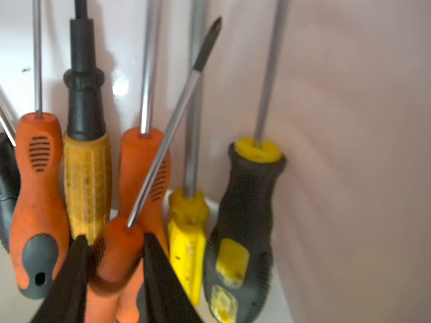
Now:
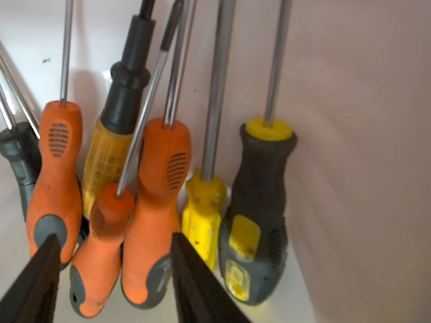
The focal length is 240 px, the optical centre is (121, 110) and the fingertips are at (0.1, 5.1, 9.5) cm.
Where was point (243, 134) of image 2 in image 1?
[232, 154]
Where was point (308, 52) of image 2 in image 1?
[294, 73]
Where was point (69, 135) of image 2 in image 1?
[50, 148]
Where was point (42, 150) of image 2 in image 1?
[20, 163]
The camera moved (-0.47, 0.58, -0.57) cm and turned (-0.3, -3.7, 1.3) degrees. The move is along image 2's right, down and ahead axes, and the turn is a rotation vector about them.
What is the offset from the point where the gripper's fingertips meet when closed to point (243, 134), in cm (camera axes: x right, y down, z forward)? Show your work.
Match in image 1: (232, 154)
Lens distortion: small
Without the rotation = (232, 154) rotated by (0.3, 3.7, -1.3) degrees = (252, 151)
Disparity in y = 151 - 134 = 17 px
Pixels from centre = 151 - 110 = 41 px
Depth = (focal length * move down - pixels from centre * move ahead) / disparity = (240 * 0.58 - 41 * (-0.57)) / 17 = (139.2 - (-23.37)) / 17 = 162.57 / 17 = 9.6 cm
Right of the camera = (x - centre x) * depth / focal length = (243 - 121) * 9.6 / 240 = 4.9 cm
Down from the camera = (y - centre y) * depth / focal length = (134 - 110) * 9.6 / 240 = 1.0 cm
From the fingertips = (right, down, depth) - fingertips = (4.9, 1.0, 9.6) - (0.1, 5.1, 9.5) = (4.8, -4.1, 0.1) cm
Between the fingers? no
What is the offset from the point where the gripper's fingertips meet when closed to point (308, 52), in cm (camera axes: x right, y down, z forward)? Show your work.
Match in image 1: (294, 73)
Lens distortion: small, but non-square pixels can throw off triangulation
Depth by eye ≈ 8.3 cm
Right of the camera = (x - centre x) * depth / focal length = (308 - 121) * 8.3 / 240 = 6.5 cm
Down from the camera = (y - centre y) * depth / focal length = (52 - 110) * 8.3 / 240 = -2.0 cm
From the fingertips = (right, down, depth) - fingertips = (6.5, -2.0, 8.3) - (0.1, 5.1, 9.5) = (6.4, -7.1, -1.2) cm
Between the fingers? no
